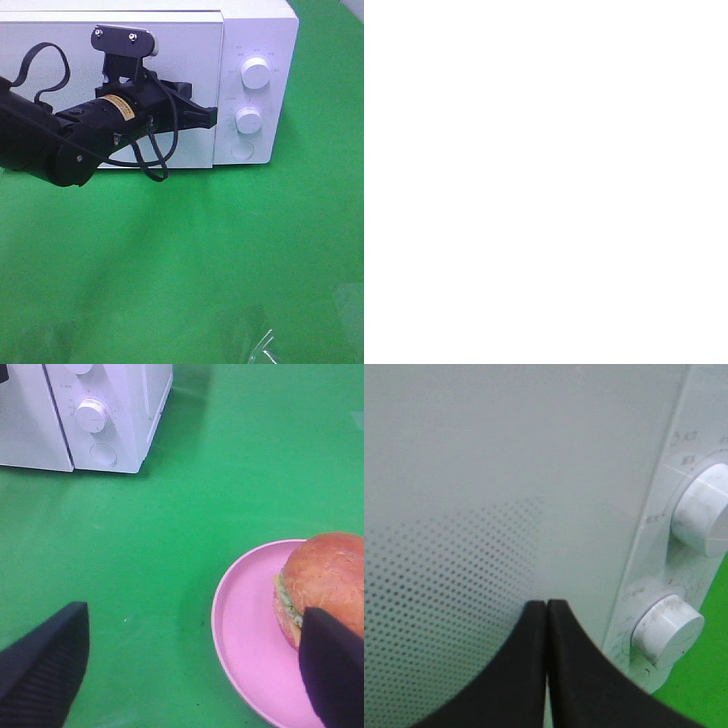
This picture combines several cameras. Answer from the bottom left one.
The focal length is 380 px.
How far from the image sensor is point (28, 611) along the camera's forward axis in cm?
41.3

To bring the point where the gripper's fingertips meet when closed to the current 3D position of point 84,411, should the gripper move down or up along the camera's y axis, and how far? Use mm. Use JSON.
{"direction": "up", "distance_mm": 194}

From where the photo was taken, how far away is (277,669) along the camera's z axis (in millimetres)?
353

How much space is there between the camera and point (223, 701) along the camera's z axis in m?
0.343

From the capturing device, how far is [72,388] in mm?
444

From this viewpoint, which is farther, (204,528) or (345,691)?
(204,528)

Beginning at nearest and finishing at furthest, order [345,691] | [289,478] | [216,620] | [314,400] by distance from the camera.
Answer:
[345,691], [216,620], [289,478], [314,400]

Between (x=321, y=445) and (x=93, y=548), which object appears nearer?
(x=93, y=548)

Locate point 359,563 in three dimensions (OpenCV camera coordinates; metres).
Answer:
(0.144, 0.015, 0.306)

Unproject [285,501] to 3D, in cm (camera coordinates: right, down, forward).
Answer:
(14.0, -5.9, 50.1)

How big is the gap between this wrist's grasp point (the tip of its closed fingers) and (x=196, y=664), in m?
0.261

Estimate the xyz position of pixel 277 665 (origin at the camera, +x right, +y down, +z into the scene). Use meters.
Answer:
(0.088, 0.111, 0.354)

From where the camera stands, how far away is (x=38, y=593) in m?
0.427

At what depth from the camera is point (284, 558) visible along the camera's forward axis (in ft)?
1.385

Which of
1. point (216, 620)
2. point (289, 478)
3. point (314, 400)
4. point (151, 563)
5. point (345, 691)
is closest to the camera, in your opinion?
point (345, 691)

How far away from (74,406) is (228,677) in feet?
1.162

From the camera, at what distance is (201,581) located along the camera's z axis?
425mm

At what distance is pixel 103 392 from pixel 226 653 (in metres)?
0.321

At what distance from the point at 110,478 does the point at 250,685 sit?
0.343 meters

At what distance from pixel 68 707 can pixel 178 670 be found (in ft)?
0.908

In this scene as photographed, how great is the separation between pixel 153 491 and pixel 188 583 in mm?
161

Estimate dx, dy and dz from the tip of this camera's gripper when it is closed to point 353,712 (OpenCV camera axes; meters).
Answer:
(0.033, 0.007, -0.021)

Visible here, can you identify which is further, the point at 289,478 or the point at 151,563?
the point at 289,478

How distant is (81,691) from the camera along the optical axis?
10.7cm

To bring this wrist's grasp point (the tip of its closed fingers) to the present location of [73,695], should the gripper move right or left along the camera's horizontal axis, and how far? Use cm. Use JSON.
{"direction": "left", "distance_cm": 3.8}

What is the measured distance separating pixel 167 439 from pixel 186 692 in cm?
39.5

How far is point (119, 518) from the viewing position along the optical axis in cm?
49.4
